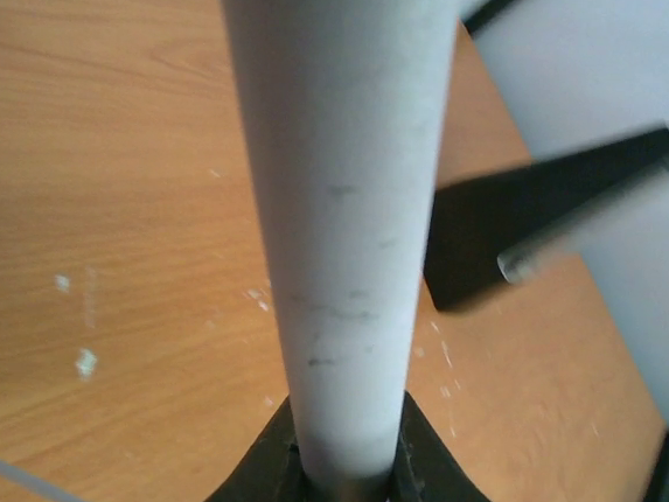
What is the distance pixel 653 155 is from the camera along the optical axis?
294 mm

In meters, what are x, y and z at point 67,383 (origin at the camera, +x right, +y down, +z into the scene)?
(-0.114, 0.056, 0.194)

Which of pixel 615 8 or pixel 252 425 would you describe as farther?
pixel 615 8

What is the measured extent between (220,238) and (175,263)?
3.4 centimetres

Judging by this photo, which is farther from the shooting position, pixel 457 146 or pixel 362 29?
pixel 457 146

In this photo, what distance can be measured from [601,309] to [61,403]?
2.252ft

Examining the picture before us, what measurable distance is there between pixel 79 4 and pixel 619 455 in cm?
65.4

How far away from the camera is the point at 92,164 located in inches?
9.45

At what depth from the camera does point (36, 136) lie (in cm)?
22.7

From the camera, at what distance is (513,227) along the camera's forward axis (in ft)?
1.150

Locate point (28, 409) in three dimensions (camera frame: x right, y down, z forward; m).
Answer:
(-0.122, 0.063, 0.182)

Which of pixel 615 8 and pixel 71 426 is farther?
pixel 615 8

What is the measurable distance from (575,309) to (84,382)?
1.892 feet

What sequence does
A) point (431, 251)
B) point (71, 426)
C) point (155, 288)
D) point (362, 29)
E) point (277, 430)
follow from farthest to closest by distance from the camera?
point (431, 251), point (155, 288), point (71, 426), point (277, 430), point (362, 29)

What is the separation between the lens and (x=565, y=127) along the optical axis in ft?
2.355

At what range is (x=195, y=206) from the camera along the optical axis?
0.272 m

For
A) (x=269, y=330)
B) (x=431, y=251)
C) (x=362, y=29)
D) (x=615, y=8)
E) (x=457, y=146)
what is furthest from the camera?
(x=615, y=8)

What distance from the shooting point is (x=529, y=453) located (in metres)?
0.394

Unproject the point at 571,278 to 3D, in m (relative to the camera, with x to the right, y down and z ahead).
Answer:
(0.328, 0.038, 0.623)

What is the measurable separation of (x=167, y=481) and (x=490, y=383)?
28.8 cm

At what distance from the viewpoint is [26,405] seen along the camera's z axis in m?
0.182

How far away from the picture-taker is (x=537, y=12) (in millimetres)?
726

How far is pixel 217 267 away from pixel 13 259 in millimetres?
98
